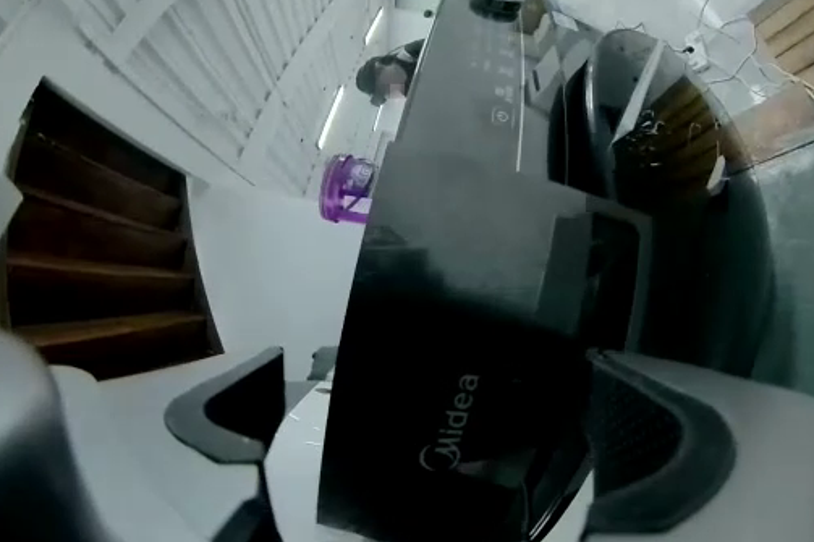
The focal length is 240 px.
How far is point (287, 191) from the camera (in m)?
3.36
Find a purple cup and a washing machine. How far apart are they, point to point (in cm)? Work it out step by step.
Purple cup: at (347, 188), depth ≈ 49.5 cm
Washing machine: at (466, 131), depth ≈ 17.5 cm
Offset across the image ≈ 19.4 cm
Depth offset = 49.5 - 17.5 = 32.0 cm
Distance = √(offset across the image² + depth offset²) = √(19.4² + 32.0²) = 37.4 cm
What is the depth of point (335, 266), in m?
1.58
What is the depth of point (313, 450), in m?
0.30
